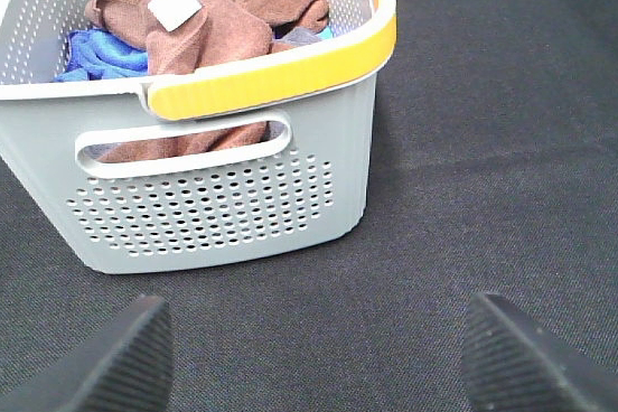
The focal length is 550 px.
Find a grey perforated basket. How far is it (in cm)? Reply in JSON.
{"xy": [217, 196], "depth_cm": 35.9}
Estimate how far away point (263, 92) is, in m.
0.287
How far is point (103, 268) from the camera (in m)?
0.412
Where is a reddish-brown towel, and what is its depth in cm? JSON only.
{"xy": [190, 12], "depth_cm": 45.0}
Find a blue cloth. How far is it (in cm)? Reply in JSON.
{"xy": [99, 55], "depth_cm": 48.0}
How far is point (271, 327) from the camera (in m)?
0.393
